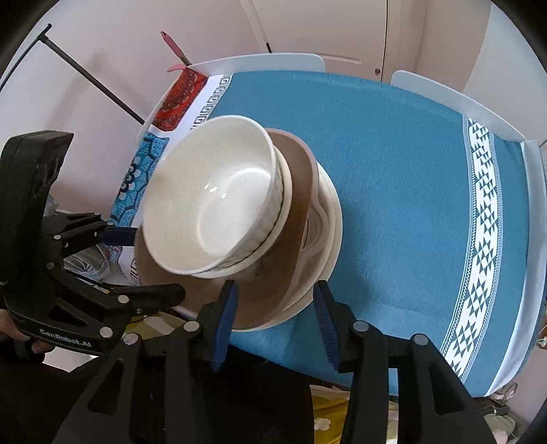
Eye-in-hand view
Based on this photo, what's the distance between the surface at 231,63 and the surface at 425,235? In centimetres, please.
About 38.0 cm

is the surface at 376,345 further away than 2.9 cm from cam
Yes

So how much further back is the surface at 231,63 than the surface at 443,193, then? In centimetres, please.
About 9.4 cm

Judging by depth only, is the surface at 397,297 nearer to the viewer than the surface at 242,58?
Yes

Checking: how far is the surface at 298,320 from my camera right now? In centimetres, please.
About 18.6 cm

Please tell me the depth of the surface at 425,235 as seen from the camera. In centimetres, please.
About 17.2 cm

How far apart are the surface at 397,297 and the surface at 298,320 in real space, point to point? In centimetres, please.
About 9.8 cm

